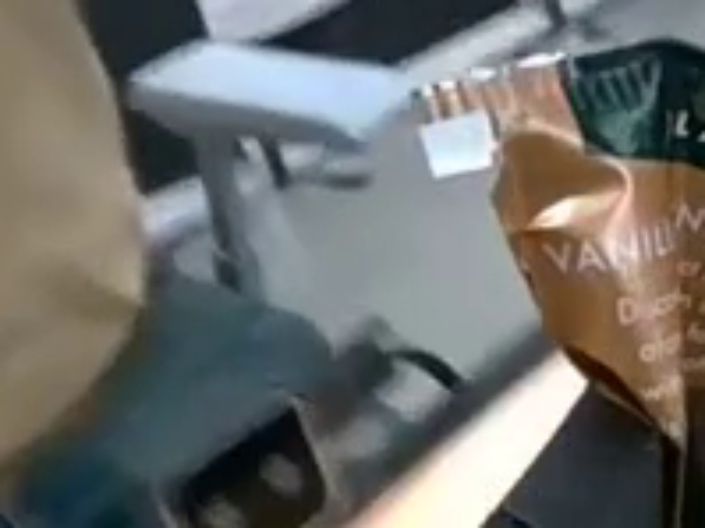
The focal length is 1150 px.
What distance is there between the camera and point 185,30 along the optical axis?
2167mm

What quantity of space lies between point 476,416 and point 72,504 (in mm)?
423

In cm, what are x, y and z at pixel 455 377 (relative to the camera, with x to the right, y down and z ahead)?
(3.4, 3.6, 36.6)

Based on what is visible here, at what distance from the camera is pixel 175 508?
29.1 cm

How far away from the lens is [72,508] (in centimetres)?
70.9

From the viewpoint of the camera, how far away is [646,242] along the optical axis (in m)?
0.085

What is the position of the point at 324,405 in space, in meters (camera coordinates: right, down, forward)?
(-0.006, 0.037, 0.312)

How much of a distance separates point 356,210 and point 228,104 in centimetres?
127.7

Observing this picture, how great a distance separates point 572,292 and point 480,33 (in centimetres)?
264.3

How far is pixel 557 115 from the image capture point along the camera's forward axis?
8.3cm

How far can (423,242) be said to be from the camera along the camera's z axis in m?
2.023

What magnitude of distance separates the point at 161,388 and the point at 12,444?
0.110 metres

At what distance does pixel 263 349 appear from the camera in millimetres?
799

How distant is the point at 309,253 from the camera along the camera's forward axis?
6.889 feet

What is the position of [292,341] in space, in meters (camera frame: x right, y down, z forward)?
(-0.037, 0.052, 0.802)

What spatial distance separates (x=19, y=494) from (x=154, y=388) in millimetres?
105

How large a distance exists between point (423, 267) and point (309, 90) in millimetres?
1072

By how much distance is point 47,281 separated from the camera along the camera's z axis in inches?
27.12
